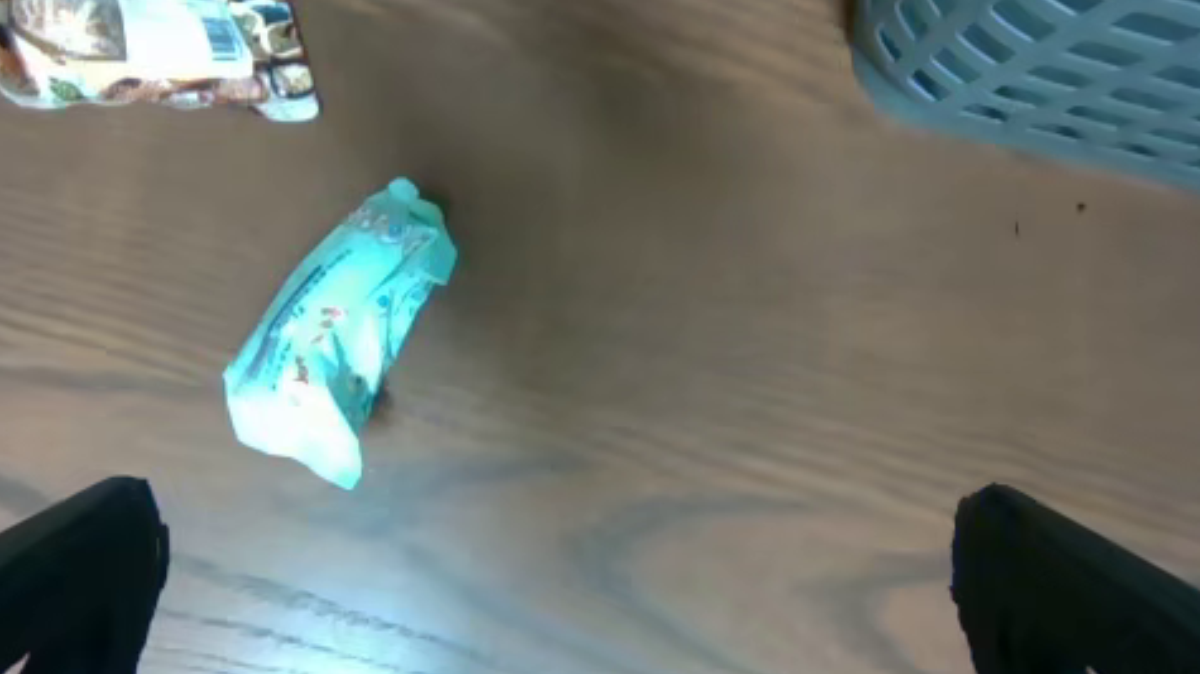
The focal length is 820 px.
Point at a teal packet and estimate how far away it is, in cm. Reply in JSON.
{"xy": [306, 372], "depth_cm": 29.1}
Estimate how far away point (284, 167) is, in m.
0.362
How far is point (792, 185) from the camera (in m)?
0.390
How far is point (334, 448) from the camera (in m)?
0.292
